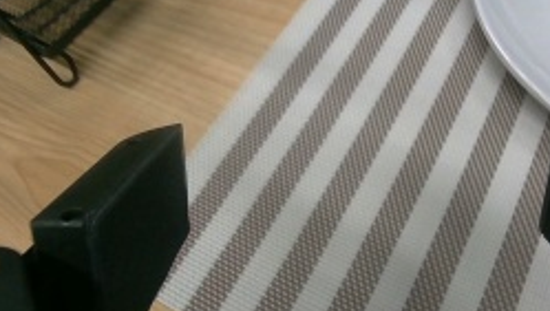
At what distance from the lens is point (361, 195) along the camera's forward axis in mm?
187

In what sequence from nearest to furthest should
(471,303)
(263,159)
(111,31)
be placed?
1. (471,303)
2. (263,159)
3. (111,31)

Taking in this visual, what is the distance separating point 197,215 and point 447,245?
0.317ft

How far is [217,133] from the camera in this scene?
0.213 m

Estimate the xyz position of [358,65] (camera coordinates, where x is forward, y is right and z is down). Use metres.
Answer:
(0.219, 0.039, -0.042)

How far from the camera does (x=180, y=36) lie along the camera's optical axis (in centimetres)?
24.5

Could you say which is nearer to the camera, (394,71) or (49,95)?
(394,71)

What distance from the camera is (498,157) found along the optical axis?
18.5 centimetres

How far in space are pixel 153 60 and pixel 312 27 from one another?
0.080 metres

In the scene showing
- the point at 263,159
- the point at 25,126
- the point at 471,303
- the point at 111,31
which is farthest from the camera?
the point at 111,31

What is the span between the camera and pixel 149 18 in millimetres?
256

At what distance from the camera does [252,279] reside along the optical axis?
179 millimetres

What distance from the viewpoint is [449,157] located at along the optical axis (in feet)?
0.619

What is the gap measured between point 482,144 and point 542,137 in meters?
0.024

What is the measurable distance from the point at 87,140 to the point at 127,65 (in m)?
0.044

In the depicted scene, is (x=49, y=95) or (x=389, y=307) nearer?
(x=389, y=307)

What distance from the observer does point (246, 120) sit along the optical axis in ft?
0.701

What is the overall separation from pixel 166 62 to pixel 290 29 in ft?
0.206

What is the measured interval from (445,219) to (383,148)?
3.8 cm

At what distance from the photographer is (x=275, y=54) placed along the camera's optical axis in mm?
230

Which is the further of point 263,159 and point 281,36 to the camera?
point 281,36

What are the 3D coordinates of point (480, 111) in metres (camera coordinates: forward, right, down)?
(0.197, 0.088, -0.019)

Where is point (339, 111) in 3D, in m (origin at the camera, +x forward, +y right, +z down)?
(0.208, 0.028, -0.019)
